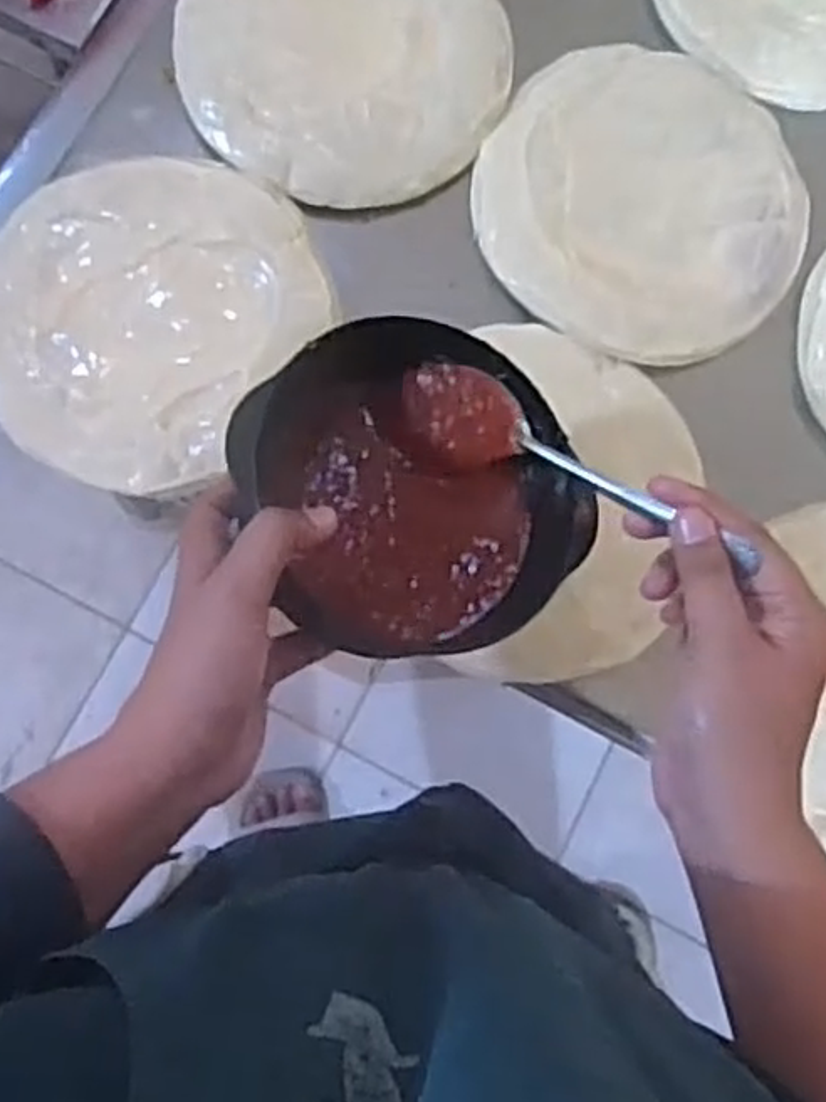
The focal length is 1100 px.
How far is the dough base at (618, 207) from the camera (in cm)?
66.1
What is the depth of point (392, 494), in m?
0.43
